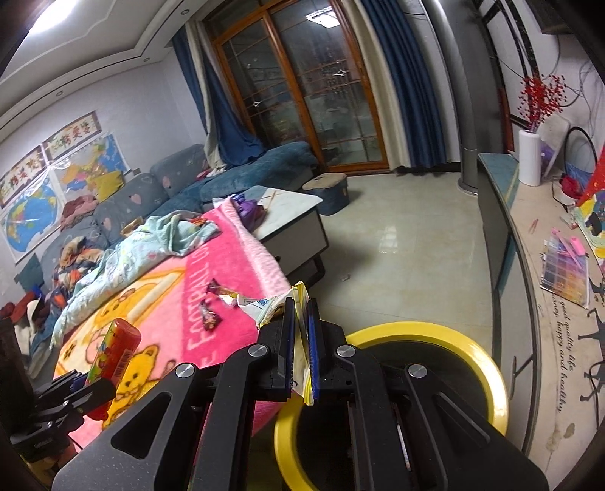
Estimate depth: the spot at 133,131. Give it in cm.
About 228.4 cm
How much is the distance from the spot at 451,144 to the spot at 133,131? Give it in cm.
About 374.7 cm
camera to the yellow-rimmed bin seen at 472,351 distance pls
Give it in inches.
About 8.0 in
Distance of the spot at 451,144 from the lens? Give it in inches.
About 59.8 in
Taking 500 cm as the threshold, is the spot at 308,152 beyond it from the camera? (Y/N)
N
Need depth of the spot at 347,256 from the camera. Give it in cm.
About 127.6 cm
